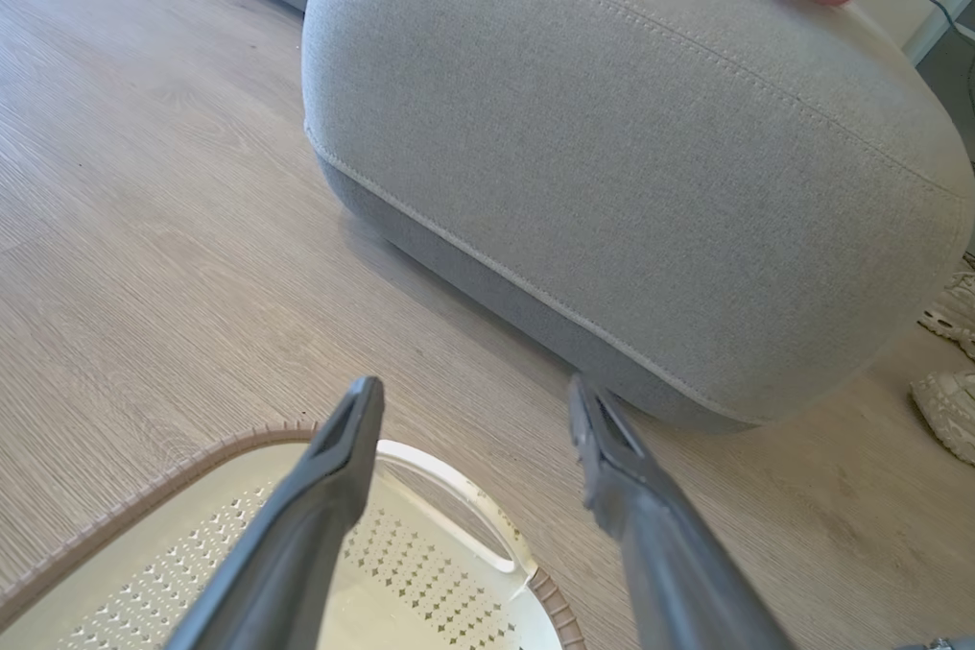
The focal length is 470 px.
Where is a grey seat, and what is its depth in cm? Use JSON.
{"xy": [646, 191], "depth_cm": 33.9}
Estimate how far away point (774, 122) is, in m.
0.292
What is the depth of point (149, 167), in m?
0.561
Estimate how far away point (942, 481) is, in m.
0.618
